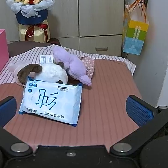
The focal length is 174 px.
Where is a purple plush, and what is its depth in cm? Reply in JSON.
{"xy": [73, 66], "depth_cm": 41.6}
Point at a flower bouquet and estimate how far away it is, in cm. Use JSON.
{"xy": [31, 10], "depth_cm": 89.3}
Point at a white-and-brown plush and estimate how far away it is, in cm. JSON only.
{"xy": [50, 72], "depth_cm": 36.8}
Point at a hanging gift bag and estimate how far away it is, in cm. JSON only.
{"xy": [134, 38], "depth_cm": 86.6}
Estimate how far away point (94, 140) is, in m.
0.289
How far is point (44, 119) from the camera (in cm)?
33.8
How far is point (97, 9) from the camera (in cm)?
120.6
